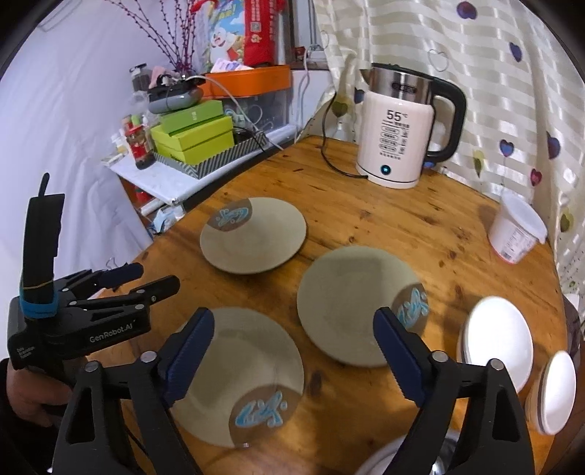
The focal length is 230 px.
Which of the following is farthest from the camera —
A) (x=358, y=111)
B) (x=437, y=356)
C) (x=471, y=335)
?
(x=358, y=111)

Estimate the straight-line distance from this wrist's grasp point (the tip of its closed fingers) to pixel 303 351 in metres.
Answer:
0.110

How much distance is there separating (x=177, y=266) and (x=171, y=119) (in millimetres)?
357

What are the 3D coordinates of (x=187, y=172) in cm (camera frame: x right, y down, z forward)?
(-24.8, -17.9, 47.1)

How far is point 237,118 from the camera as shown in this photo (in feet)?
1.755

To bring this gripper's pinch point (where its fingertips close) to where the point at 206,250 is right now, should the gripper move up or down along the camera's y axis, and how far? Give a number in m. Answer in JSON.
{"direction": "up", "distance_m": 0.033}

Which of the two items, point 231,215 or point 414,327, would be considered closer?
point 414,327

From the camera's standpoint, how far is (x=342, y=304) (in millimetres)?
240

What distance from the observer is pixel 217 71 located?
0.460 meters

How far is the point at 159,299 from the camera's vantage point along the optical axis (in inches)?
6.48

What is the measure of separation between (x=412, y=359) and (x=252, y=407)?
0.171 meters

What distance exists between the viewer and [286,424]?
16.3 centimetres

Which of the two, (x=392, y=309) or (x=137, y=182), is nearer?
(x=392, y=309)

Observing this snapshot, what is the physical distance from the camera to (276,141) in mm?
608

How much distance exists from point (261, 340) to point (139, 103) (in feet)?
2.867

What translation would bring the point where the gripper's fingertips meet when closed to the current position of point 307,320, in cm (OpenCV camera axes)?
(1.5, 3.7, 9.0)

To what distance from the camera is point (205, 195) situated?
1.628ft

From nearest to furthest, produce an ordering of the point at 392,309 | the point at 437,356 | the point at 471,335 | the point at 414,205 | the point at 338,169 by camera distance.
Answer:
the point at 437,356, the point at 471,335, the point at 392,309, the point at 414,205, the point at 338,169

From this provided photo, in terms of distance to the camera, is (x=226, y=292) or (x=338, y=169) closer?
(x=226, y=292)

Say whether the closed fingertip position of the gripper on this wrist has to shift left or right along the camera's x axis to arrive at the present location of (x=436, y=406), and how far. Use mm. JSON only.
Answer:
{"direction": "right", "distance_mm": 42}

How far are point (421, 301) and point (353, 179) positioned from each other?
28.6 centimetres

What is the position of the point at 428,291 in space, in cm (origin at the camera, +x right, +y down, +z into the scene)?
(17.5, 5.6, 24.7)

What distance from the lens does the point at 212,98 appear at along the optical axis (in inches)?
21.08

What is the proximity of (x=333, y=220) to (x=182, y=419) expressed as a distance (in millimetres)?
329

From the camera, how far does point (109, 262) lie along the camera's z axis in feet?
2.972

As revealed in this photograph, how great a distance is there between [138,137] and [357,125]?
2.069 feet

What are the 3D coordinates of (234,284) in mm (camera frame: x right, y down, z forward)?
(-71, 45, 272)
